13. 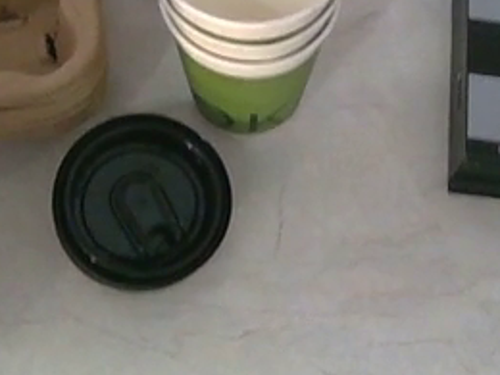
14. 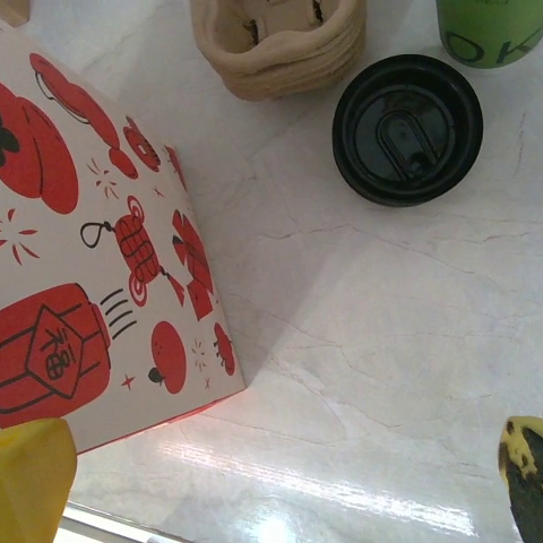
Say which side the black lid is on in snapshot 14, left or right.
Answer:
right
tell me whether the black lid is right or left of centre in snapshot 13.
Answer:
left
